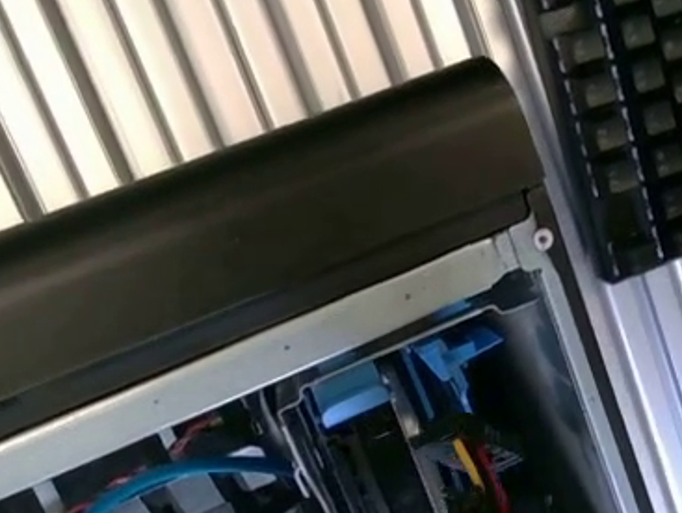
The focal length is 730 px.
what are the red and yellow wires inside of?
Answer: they're inside the open metal case.
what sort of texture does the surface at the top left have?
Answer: it has long parallel ridges or grooves running across it.
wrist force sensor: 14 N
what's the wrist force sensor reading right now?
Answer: 14 N
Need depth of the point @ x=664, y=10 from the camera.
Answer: 0.300 m
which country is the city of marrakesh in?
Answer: marrakesh is in morocco.
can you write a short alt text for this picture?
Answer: an open computer-like case with blue plastic parts and coloured wires inside, lying on a ridged metallic surface.
